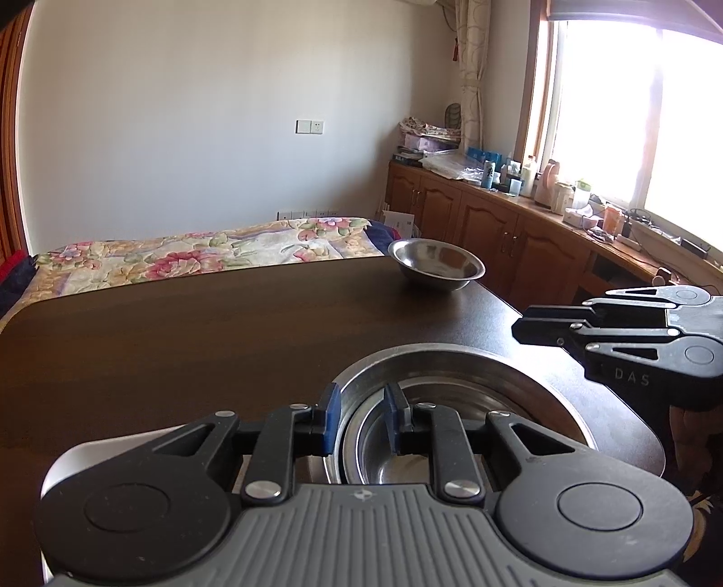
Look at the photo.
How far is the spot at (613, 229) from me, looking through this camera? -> Its depth is about 43.2 in.
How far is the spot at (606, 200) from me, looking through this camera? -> Its depth is about 52.0 in.
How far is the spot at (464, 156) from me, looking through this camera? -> Its depth is about 72.1 in.
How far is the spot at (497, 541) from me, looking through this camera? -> Its depth is about 1.7 in.
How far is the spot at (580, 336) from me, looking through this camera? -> Its depth is about 6.3 in.
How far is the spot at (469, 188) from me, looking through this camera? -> Its depth is about 61.3 in.
